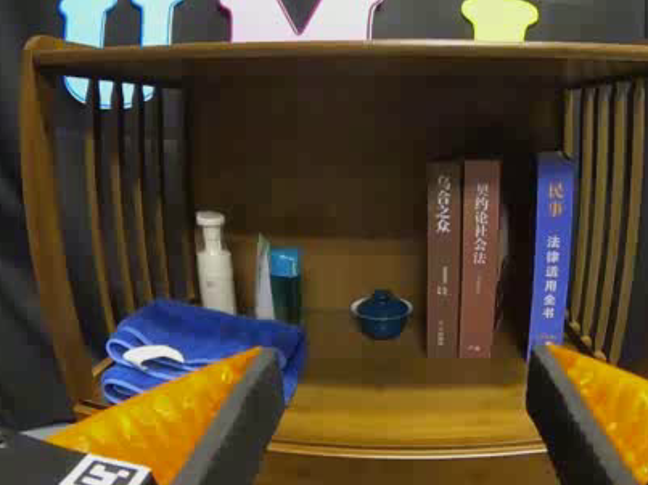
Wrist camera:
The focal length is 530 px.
1. Depth to the white bottle seen at (213,262), please.
About 0.640 m.
2. Depth comparison between the teal box seen at (287,286) and the countertop seen at (402,410): which is farther?
The teal box.
3. How much is the distance from the teal box seen at (287,286) to the spot at (177,320)?
About 0.143 m.
4. Camera-to-spot at (177,320) range?
About 0.555 m.
5. If I'm looking through this camera, how far away is the spot at (613,328)?
About 0.461 m.
6. Are the camera and the spot at (430,89) more than 0.5 m apart? (yes/no)
Yes.
7. What's the z-distance of the spot at (520,331) from the camera?
About 0.626 m.
